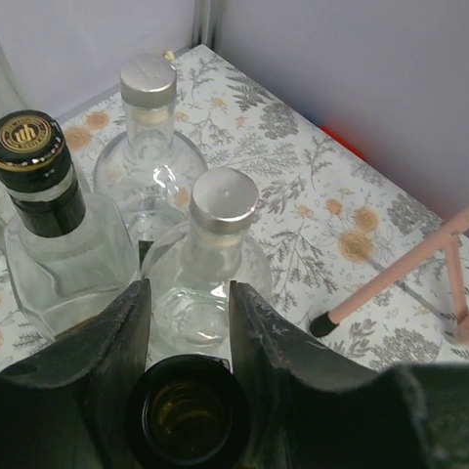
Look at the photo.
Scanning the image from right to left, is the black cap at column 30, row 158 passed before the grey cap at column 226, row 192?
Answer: No.
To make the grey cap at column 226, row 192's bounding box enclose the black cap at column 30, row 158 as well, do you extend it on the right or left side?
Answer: Left.
